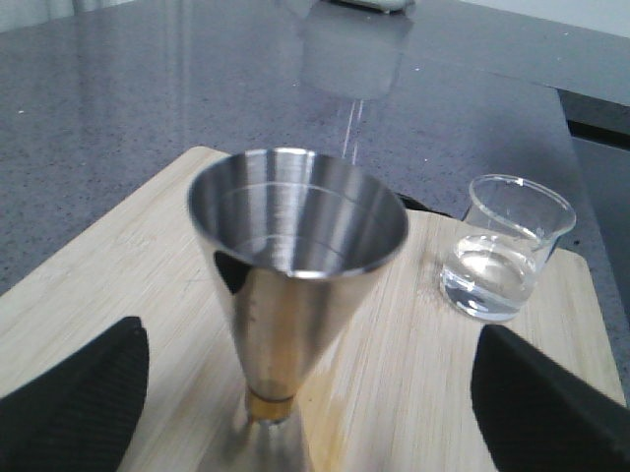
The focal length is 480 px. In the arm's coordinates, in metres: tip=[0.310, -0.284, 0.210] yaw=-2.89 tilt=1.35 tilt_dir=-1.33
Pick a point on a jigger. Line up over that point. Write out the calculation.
Jigger: at (296, 285)
Going straight down, the gripper lands at: (313, 354)
Offset right in the picture ~ -0.006 m
Offset up in the picture ~ -0.008 m, ignoring height (the point only appears above the landing spot because of the viewpoint)
Picture right, in the arm's axes = (cos(yaw), sin(yaw)) = (cos(-2.89), sin(-2.89)) = (-0.969, -0.249)
Picture up, in the arm's axes = (-sin(yaw), cos(yaw)) = (0.249, -0.969)
Move = offset right * picture right + offset up * picture up = -0.006 * (-0.969, -0.249) + (-0.008) * (0.249, -0.969) = (0.004, 0.009) m
Goal = tip + move = (0.310, -0.284) + (0.004, 0.009) = (0.314, -0.275) m
Distance to move = sqrt(0.004**2 + 0.009**2) = 0.010 m
Lined up already (within 0.02 m)? 0.010 < 0.02, so yes
